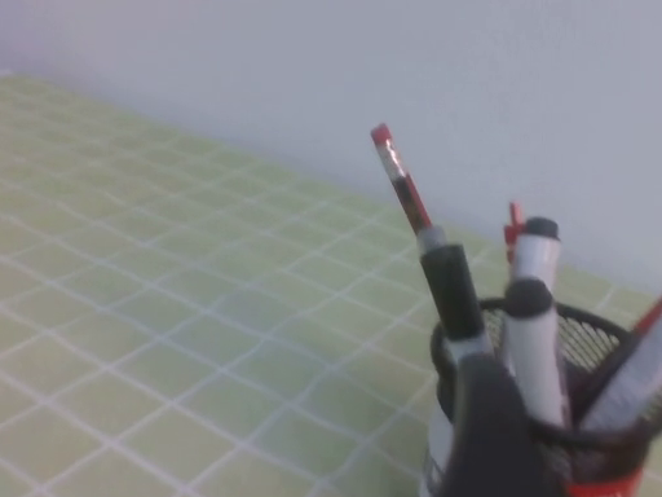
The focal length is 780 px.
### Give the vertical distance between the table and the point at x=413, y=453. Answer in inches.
0.0

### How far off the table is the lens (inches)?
10.2

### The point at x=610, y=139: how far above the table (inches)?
3.9

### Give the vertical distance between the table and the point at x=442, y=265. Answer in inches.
5.4

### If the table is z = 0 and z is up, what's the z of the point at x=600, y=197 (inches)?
2.1

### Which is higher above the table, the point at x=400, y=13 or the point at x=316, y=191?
point at x=400, y=13

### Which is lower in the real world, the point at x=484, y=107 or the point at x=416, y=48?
point at x=484, y=107

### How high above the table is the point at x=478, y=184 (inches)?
1.5

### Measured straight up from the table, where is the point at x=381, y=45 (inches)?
5.1

